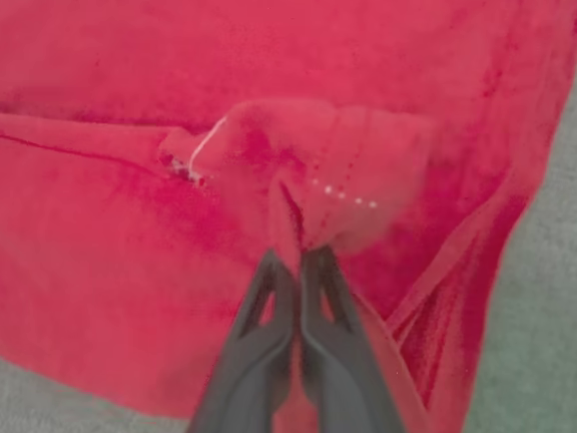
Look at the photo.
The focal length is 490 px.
the spot at pixel (228, 75) z-depth: 7.6 inches.
the spot at pixel (257, 356)–the spot at pixel (438, 4) distance: 6.3 inches.
more remote of the spot at pixel (116, 419) and the spot at pixel (441, 388): The spot at pixel (116, 419).
range to the spot at pixel (149, 319): 6.6 inches.
the spot at pixel (556, 91) depth beyond the spot at pixel (257, 356): 3.5 inches.
distance the spot at pixel (556, 91) to the spot at pixel (228, 75): 4.7 inches.
the spot at pixel (438, 4) z distance from camera: 7.1 inches.
